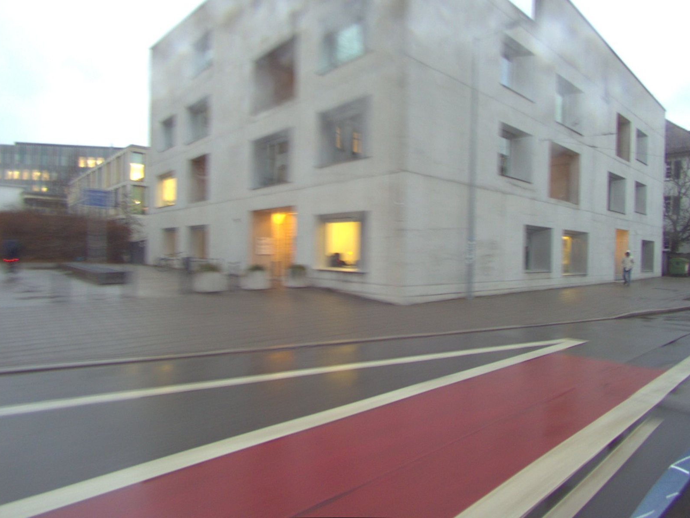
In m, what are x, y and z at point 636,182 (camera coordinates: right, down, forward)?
(18.46, -4.64, 27.25)

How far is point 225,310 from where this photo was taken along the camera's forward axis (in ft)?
33.0

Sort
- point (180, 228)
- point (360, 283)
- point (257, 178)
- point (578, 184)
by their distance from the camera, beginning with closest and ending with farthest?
point (360, 283) < point (257, 178) < point (578, 184) < point (180, 228)

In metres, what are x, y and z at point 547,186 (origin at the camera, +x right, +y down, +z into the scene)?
(8.82, -3.02, 18.70)

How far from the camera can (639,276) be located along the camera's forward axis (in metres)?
27.8

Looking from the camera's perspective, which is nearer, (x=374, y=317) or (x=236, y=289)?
(x=374, y=317)

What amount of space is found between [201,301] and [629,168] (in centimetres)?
2676

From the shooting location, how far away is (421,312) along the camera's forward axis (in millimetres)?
11261

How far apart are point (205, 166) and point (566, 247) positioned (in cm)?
2058

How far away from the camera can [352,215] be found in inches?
576

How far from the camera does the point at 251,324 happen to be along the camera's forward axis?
8.82m

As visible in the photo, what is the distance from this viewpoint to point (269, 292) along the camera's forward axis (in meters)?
13.3

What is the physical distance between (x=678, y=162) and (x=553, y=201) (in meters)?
30.8

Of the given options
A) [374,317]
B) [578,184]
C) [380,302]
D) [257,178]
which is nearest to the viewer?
[374,317]

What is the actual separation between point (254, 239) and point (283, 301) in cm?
831

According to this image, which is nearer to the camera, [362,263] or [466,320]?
[466,320]

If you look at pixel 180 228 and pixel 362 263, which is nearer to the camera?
pixel 362 263

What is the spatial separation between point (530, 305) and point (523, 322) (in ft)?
9.51

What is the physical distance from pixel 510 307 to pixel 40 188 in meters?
25.8

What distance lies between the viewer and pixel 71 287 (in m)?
14.4

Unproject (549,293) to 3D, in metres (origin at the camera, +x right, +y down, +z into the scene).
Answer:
(7.91, 1.30, 16.66)

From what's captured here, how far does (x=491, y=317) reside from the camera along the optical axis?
11064 mm

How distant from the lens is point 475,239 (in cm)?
1491
